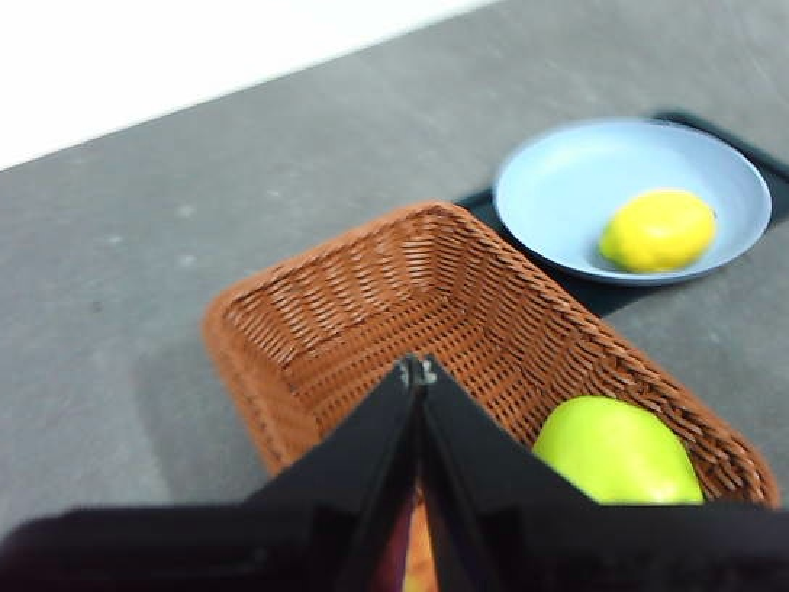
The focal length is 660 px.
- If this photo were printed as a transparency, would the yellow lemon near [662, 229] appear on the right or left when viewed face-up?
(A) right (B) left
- A
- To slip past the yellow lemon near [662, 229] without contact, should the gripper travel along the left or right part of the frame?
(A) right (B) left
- B
